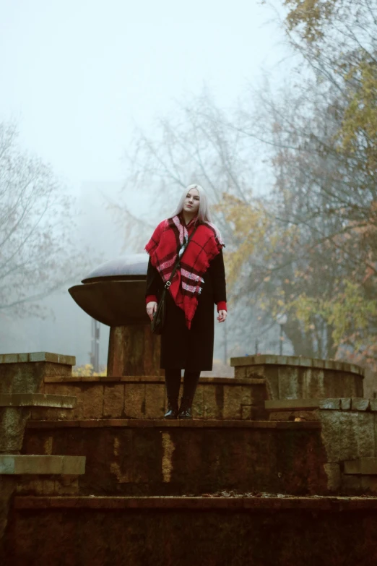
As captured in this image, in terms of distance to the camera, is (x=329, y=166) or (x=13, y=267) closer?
(x=329, y=166)

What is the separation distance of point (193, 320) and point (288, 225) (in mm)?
16118

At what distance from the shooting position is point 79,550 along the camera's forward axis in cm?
416

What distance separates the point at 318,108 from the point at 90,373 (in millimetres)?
8280

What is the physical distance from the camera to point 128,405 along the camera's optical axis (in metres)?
6.48

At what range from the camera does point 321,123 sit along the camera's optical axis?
1848 centimetres

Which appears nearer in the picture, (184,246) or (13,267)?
(184,246)

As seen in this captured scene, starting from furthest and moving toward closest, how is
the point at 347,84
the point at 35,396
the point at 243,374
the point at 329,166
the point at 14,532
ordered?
the point at 329,166 → the point at 347,84 → the point at 243,374 → the point at 35,396 → the point at 14,532

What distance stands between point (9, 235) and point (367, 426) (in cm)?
1741

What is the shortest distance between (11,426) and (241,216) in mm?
12927

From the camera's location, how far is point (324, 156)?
14898mm

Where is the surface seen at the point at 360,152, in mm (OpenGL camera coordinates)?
(3082, 2326, -13367)

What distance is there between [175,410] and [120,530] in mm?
1449

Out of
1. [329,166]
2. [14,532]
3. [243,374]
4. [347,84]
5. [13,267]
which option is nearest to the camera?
[14,532]

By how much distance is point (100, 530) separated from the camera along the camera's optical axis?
165 inches

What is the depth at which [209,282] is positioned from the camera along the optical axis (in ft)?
18.4

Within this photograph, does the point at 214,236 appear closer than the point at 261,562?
No

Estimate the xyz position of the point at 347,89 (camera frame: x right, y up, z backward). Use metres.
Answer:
(3.05, 3.73, -14.39)

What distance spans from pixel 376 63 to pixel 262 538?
409 inches

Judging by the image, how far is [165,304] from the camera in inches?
216

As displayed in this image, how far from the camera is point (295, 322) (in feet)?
69.6

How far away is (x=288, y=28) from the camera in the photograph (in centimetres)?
1320

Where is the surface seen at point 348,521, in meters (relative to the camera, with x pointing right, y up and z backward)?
(0.94, -1.40, -4.39)
